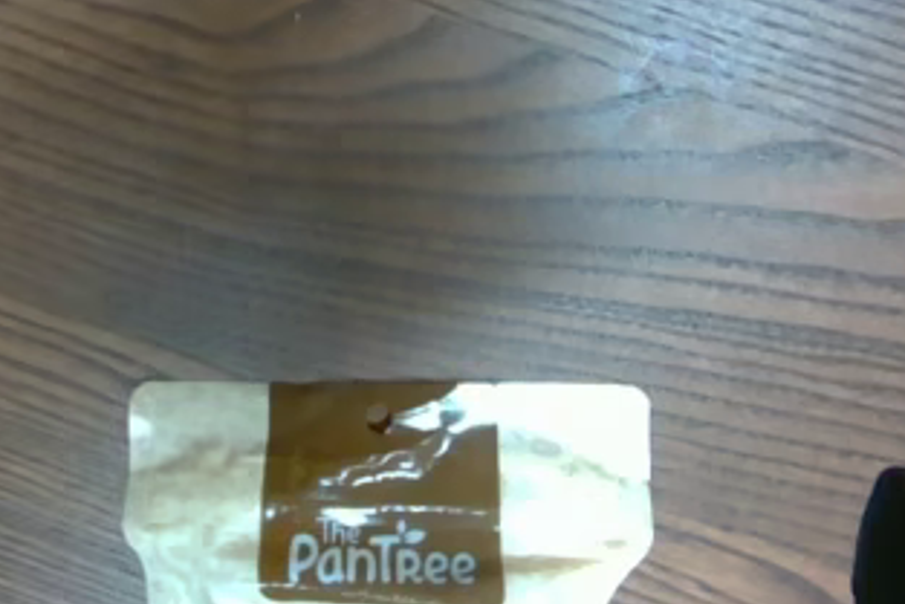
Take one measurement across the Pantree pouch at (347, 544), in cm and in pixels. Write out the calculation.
Physical size ~ 16.0 cm
Edge pixels: (131, 544), (649, 544)
Size in the image = 649 - 131 = 518 px
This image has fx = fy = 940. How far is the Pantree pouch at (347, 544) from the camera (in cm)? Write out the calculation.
Depth = focal length * physical size / size in the image = 940 * 16.0 / 518 = 29.0 cm
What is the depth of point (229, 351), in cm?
28.9
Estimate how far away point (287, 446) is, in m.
0.28
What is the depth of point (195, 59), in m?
0.27
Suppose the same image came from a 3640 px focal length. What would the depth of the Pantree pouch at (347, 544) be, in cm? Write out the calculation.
Depth = focal length * physical size / size in the image = 3640 * 16.0 / 518 = 112.4 cm
